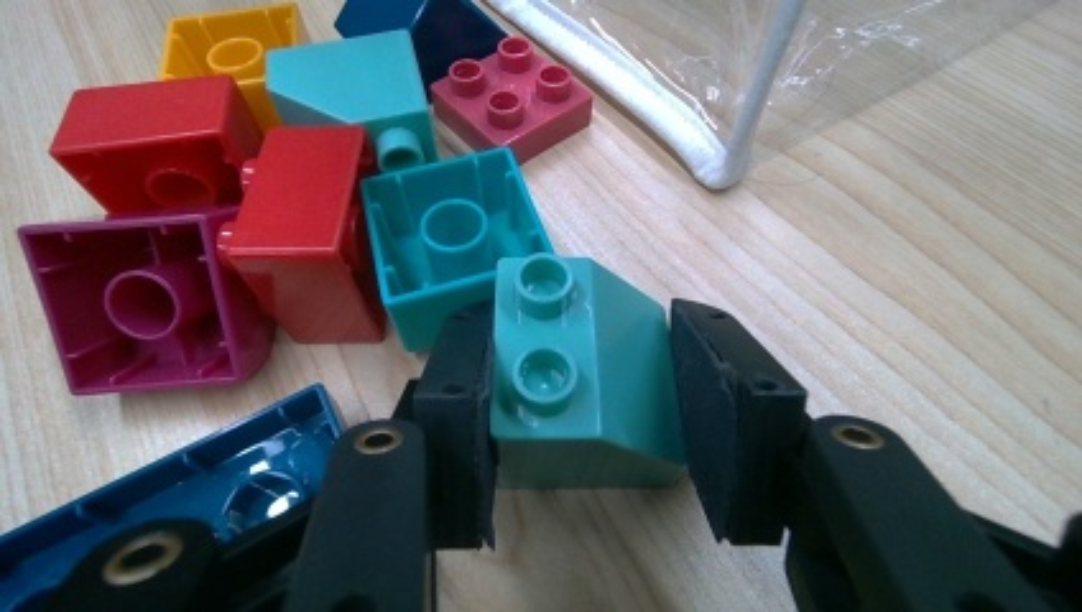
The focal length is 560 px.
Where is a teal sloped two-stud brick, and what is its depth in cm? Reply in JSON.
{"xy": [340, 82], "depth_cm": 11.5}
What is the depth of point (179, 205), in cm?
12.1
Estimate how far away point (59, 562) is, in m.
0.083
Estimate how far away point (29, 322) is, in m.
0.120
